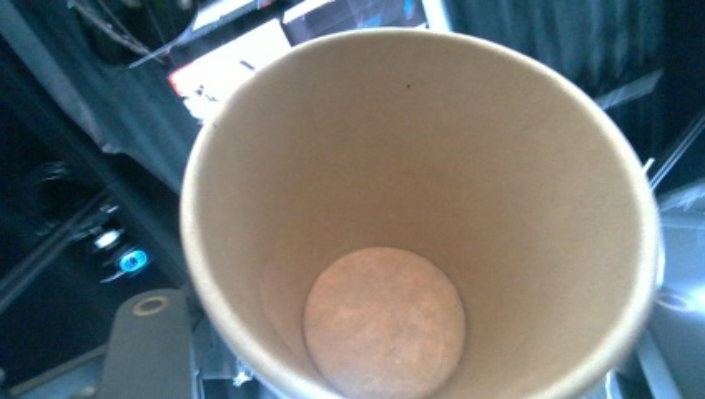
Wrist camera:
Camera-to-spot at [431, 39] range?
8.9 centimetres

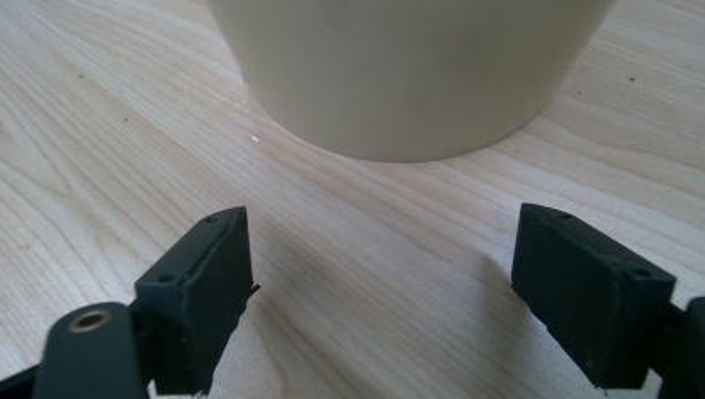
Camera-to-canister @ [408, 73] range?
9.3 centimetres

